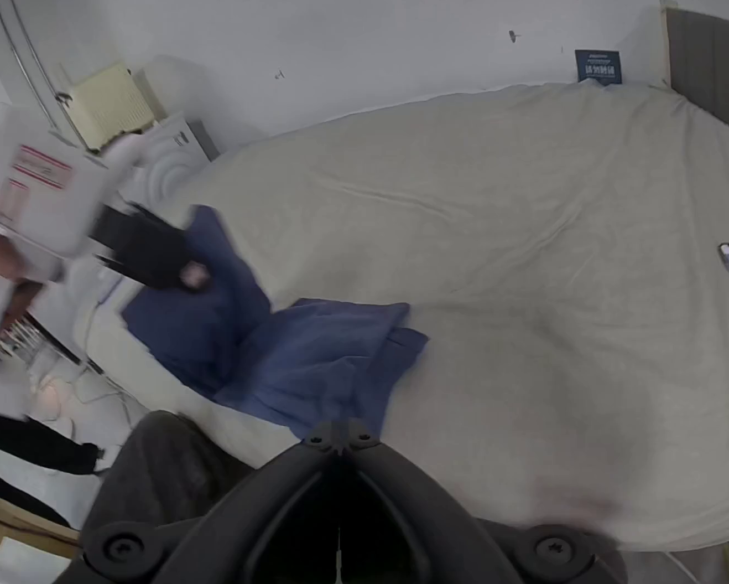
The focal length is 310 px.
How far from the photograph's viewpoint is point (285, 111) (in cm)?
130.8

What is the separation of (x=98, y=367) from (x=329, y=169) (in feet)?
2.805

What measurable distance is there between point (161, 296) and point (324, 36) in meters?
1.273

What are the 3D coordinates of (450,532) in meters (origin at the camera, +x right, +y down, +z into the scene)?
(0.019, 0.050, 0.052)

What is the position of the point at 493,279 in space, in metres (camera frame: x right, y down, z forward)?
(0.152, -0.014, 0.352)

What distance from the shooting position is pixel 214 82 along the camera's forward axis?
1.261m

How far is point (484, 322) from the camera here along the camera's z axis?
0.319m

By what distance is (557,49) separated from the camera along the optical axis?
2.457ft

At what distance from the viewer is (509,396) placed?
260 mm

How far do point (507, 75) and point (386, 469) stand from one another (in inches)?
50.54

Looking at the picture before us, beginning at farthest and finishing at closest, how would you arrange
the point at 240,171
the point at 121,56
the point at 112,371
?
1. the point at 121,56
2. the point at 240,171
3. the point at 112,371

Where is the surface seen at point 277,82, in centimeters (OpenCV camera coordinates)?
(-38.1, -96.3, 119.8)

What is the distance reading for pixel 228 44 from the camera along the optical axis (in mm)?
1078

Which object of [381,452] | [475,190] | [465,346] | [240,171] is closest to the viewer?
[381,452]

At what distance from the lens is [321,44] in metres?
1.014

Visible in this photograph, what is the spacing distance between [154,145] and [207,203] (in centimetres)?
74.2

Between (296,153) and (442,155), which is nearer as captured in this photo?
(442,155)

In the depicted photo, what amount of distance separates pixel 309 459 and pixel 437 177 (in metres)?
0.542

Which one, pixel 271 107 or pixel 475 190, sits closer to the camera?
pixel 475 190

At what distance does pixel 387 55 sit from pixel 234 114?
0.882 meters

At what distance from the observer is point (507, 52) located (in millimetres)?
832

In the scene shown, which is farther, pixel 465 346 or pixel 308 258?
pixel 308 258

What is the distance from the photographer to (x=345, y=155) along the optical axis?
75.5 cm
